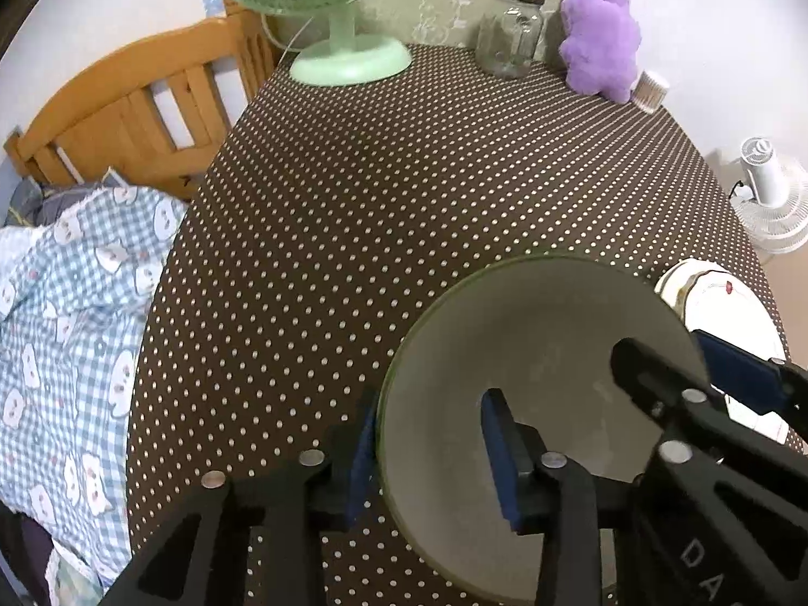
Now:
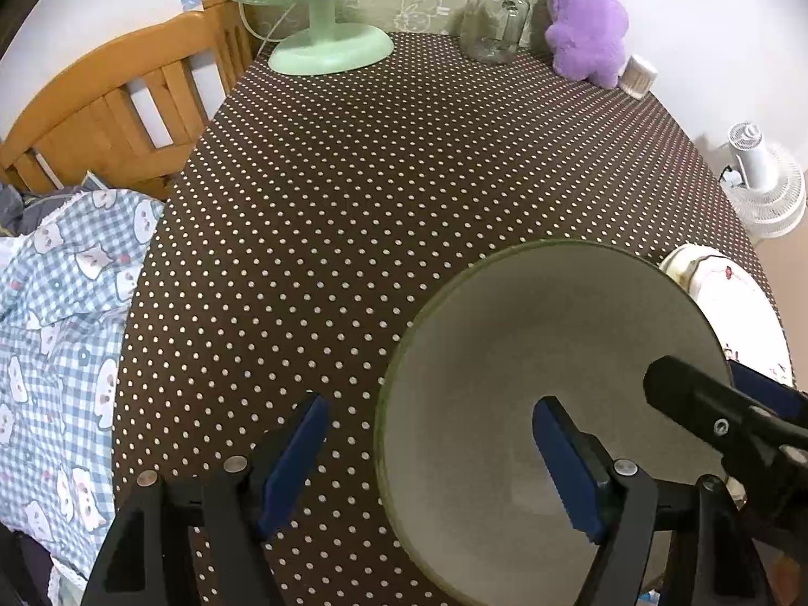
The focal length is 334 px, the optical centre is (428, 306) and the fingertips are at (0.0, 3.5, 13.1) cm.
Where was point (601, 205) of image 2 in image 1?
[606, 220]
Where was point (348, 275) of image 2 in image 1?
[361, 281]
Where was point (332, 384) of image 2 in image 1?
[341, 380]
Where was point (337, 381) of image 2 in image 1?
[346, 377]
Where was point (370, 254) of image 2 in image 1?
[382, 262]
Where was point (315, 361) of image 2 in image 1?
[328, 357]
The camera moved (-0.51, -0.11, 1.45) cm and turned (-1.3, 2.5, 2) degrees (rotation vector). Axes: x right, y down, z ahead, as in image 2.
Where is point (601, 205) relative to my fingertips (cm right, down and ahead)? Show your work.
Same point in image 1: (606, 220)
Lens distortion: significant, but it mostly cancels in the depth
Without the rotation = (606, 220) rotated by (1.3, -2.5, -2) degrees = (586, 208)
Disparity in x = 586 − 601 = -15 px
Pixels from centre = 586 − 428 = 158 px
Depth = (focal length × move right − pixels from centre × move ahead) ÷ disparity = (334 × (-0.51) − 158 × 1.45) ÷ (-15) = (-170.34 − 229.1) ÷ (-15) = -399.44 ÷ (-15) = 26.6 cm
Right of the camera ≈ 15.8 cm
Down from the camera ≈ -9.2 cm
Offset = (right, down, depth) − fingertips = (15.8, -9.2, 26.6) − (0.0, 3.5, 13.1) = (15.8, -12.7, 13.5) cm
Between the fingers? no
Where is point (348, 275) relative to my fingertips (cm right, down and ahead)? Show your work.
Same point in image 1: (361, 281)
Lens distortion: small
Without the rotation = (361, 281) rotated by (1.3, -2.5, -2) degrees = (345, 276)
Disparity in x = 345 − 348 = -3 px, too small to triangulate
Estimated depth ≈ 20.6 cm
Right of the camera ≈ -5.1 cm
Down from the camera ≈ -2.0 cm
Offset = (right, down, depth) − fingertips = (-5.1, -2.0, 20.6) − (0.0, 3.5, 13.1) = (-5.1, -5.5, 7.5) cm
Between the fingers? no
